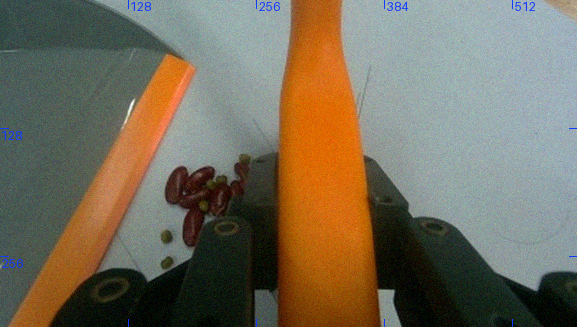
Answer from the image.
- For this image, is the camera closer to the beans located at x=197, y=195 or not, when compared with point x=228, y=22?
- yes
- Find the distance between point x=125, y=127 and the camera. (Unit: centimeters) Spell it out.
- fifteen centimetres
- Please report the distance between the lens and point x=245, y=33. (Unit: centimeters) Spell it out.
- eighteen centimetres
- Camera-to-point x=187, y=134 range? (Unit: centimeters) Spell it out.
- fifteen centimetres
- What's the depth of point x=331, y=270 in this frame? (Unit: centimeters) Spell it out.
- seven centimetres
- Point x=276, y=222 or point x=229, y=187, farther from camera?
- point x=229, y=187
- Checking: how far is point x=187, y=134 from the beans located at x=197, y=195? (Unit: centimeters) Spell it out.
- three centimetres
